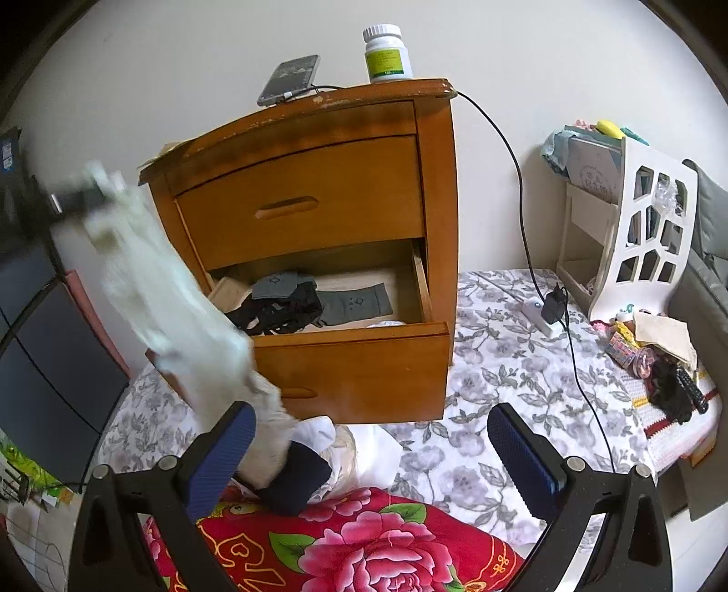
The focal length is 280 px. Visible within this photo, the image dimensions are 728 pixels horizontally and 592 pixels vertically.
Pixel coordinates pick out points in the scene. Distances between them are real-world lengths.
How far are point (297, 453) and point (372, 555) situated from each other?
5.57 inches

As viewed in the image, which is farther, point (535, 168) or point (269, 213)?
point (535, 168)

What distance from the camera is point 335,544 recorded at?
19.0 centimetres

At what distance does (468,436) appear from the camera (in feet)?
1.367

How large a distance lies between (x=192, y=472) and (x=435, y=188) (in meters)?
0.373

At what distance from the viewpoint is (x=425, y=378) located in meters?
0.275

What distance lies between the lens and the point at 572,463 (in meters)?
0.063

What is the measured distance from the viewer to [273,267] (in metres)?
0.545

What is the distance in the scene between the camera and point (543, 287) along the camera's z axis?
0.676 metres

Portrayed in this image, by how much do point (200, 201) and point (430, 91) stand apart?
36.3 centimetres

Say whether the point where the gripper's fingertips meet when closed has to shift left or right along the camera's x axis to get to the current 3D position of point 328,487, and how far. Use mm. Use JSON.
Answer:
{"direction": "left", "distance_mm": 51}

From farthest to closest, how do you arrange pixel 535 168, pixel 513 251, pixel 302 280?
pixel 513 251
pixel 535 168
pixel 302 280

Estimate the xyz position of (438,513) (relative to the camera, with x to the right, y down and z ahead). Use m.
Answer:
(0.076, 0.209, 0.245)

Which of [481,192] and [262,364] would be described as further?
[481,192]

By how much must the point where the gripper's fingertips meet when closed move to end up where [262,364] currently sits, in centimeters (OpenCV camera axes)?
(-11.3, 0.9, 14.7)

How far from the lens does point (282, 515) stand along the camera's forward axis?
0.226m

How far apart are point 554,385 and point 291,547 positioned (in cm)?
51.3

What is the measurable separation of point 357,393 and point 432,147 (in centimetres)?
31.0

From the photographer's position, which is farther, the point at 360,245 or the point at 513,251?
the point at 513,251

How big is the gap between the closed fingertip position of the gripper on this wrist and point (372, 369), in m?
0.142

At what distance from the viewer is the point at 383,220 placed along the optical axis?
0.374m

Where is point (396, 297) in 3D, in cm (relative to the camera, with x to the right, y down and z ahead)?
(4.4, -3.9, 45.5)

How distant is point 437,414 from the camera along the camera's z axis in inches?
12.56

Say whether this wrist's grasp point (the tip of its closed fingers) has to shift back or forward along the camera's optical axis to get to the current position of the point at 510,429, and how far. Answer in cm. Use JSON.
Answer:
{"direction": "back", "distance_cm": 4.0}

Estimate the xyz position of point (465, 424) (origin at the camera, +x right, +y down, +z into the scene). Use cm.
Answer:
(16.5, 17.7, 43.7)

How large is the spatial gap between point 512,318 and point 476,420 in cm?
29.0

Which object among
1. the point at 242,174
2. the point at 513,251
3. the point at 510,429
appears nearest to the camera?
the point at 510,429
